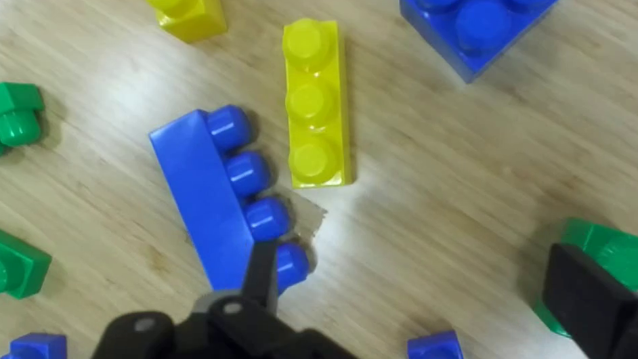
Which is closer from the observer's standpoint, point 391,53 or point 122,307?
point 391,53

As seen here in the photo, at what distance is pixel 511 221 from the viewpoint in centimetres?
30.3

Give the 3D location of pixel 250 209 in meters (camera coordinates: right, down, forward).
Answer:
(-0.042, 0.019, 0.306)

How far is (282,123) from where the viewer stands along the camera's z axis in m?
0.327

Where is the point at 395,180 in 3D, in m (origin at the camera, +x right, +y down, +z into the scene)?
(0.048, 0.001, 0.315)

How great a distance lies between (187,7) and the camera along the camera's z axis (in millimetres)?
296

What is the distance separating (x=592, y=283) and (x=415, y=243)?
0.599 ft

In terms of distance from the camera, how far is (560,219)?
0.977 ft

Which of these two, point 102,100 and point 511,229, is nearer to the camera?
point 511,229

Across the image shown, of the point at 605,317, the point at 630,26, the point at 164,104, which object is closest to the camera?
the point at 605,317

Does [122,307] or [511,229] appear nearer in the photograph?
[511,229]

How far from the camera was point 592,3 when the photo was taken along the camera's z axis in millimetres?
293

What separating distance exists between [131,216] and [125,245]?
0.070 feet

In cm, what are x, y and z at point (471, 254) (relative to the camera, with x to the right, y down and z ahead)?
(9.5, 4.7, 30.7)

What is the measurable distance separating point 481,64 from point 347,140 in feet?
0.285

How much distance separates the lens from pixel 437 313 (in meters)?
0.312

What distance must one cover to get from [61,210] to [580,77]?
0.354 metres

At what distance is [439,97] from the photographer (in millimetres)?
309

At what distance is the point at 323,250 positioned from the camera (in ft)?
1.063

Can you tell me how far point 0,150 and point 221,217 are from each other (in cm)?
17.7

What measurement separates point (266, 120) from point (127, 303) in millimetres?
163

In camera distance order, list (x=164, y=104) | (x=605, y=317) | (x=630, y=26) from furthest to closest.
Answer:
(x=164, y=104)
(x=630, y=26)
(x=605, y=317)

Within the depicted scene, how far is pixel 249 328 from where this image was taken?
106 millimetres
